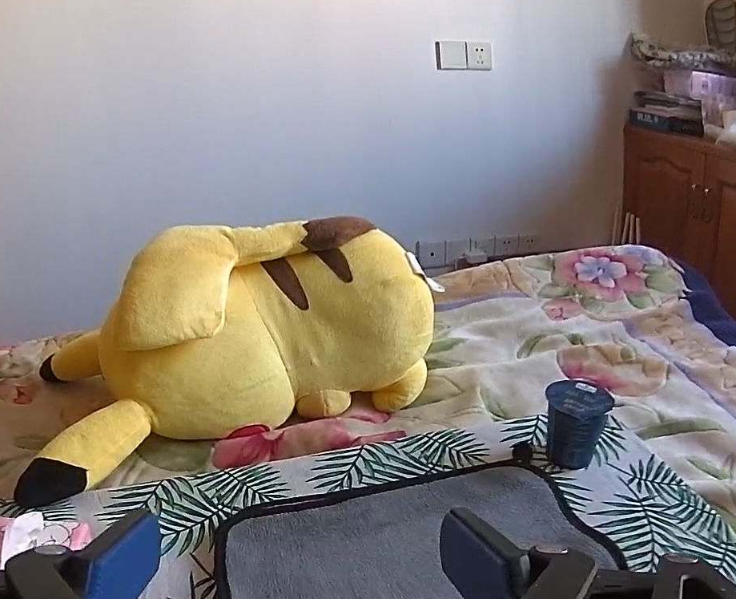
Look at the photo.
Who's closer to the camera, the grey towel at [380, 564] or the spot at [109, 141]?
The nearer one is the grey towel at [380, 564].
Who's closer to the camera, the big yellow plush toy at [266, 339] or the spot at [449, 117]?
The nearer one is the big yellow plush toy at [266, 339].
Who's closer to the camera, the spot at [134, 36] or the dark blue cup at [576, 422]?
The nearer one is the dark blue cup at [576, 422].
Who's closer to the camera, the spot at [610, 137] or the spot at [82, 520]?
The nearer one is the spot at [82, 520].
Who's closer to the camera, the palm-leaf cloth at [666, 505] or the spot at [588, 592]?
The nearer one is the spot at [588, 592].
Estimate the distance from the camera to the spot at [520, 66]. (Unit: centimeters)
I'd estimate 167.9 centimetres.
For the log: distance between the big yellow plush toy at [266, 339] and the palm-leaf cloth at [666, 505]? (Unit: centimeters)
About 44.2 centimetres apart.
